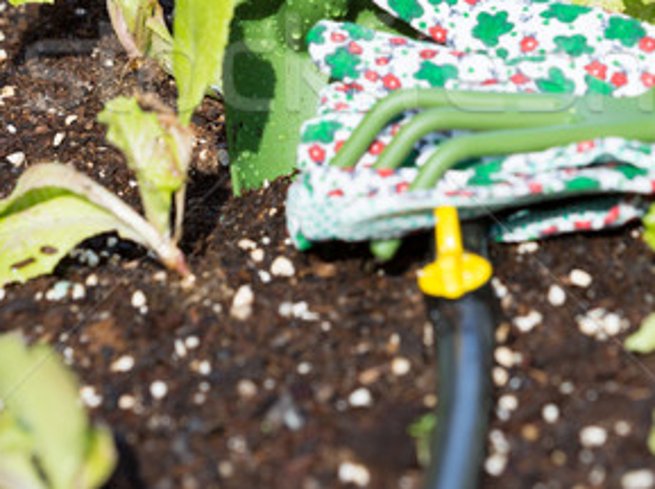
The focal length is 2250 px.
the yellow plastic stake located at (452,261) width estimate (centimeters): 3
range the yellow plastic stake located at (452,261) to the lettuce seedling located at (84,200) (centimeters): 13
